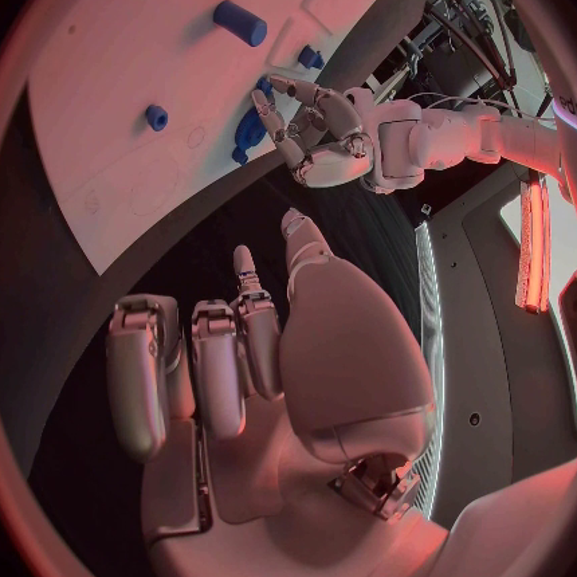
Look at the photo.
| the point at x=205, y=159 or the point at x=153, y=167 farther away | the point at x=205, y=159 |
| closer: the point at x=443, y=303 or the point at x=366, y=259 | the point at x=366, y=259 |
| nearer of the point at x=387, y=210 and the point at x=173, y=207 | the point at x=173, y=207 |
| range to the point at x=395, y=254 | 160 cm |
